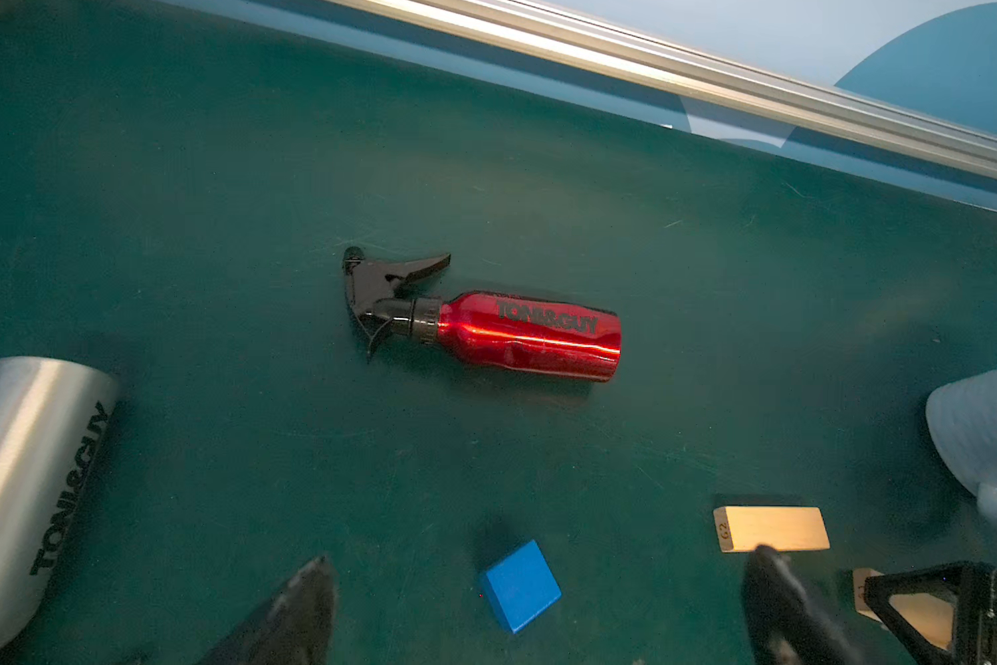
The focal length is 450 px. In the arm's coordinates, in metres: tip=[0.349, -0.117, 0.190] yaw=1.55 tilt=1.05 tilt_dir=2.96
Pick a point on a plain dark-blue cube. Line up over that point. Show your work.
Plain dark-blue cube: pixel (522, 587)
Where the gripper would land: (446, 596)
Error right in the image ≈ 0.034 m
Error up in the image ≈ 0.003 m
Image right, in the arm's axes = (cos(yaw), sin(yaw)) = (cos(1.55), sin(1.55)) = (0.021, 1.000)
Image up, in the arm's axes = (-sin(yaw), cos(yaw)) = (-1.000, 0.021)
Move = error right × image right + error up × image up = 0.034 × (0.021, 1.000) + 0.003 × (-1.000, 0.021) = (-0.002, 0.034) m
Goal = tip + move = (0.349, -0.117) + (-0.002, 0.034) = (0.347, -0.083) m
Length of the move = √((-0.002)² + 0.034²) = 0.034 m
Lined up already (within 0.02 m)? 0.034 ≥ 0.02, so no
